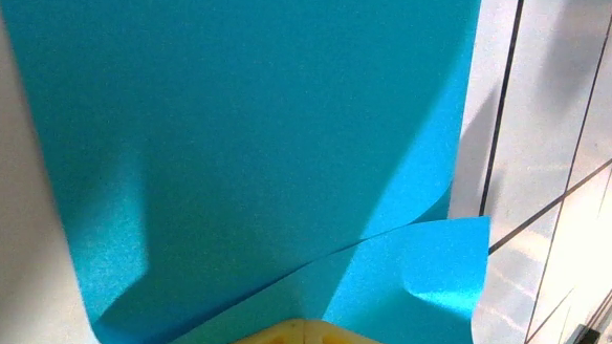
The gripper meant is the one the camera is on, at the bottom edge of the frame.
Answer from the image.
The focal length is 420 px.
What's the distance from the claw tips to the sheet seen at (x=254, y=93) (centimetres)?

~5.7cm

